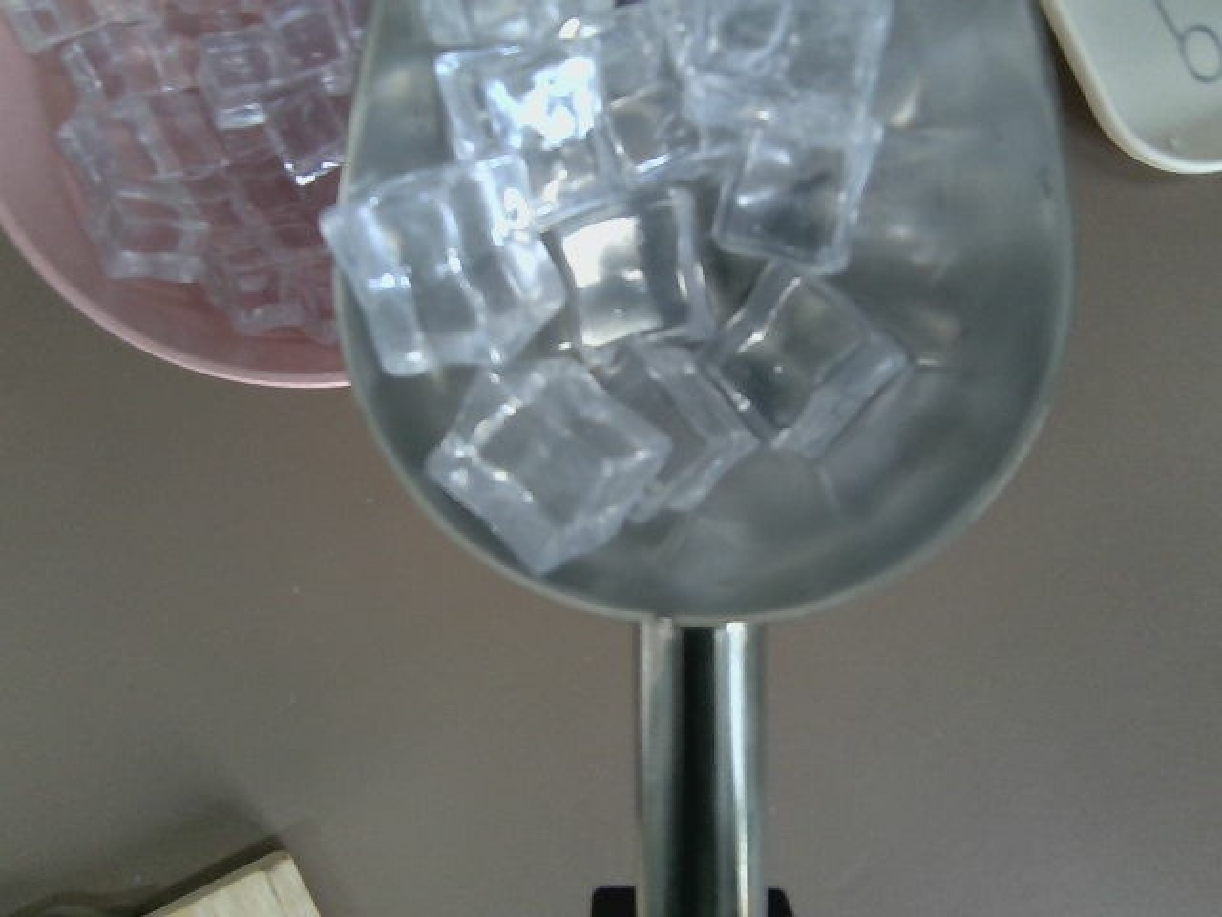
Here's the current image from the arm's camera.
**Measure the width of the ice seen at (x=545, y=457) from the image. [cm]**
2.9 centimetres

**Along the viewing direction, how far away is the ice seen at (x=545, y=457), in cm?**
12.2 centimetres

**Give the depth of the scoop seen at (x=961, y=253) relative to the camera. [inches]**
5.0 inches

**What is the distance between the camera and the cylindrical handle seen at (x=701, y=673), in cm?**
10.8 centimetres

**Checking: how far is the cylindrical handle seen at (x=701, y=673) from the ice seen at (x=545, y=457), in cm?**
3.6 centimetres

